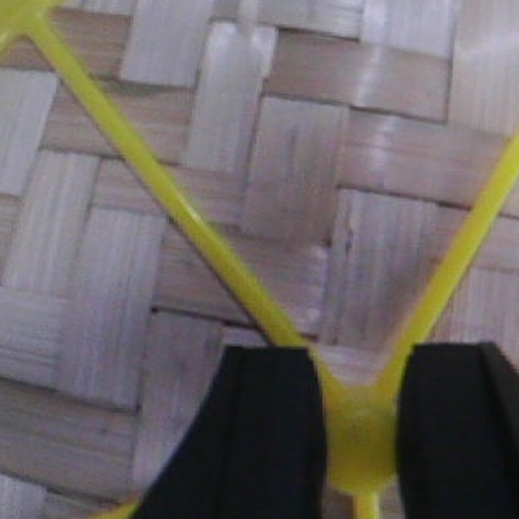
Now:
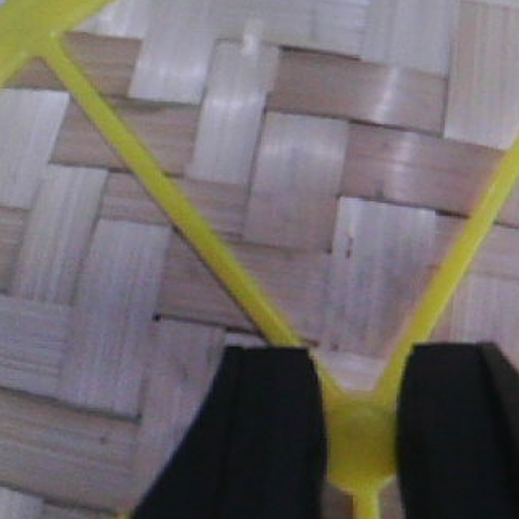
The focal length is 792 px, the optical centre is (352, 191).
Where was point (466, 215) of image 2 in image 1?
moved
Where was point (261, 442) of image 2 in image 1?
on the gripper
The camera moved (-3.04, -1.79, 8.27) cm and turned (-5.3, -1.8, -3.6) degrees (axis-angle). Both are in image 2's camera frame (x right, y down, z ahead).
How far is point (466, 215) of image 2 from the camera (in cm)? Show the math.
Same point in image 1: it moved, so can't triangulate
Estimated depth: about 14.8 cm
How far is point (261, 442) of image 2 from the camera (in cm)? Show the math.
Same point in image 1: it moves with the camera, so can't triangulate
Estimated depth: about 9.2 cm
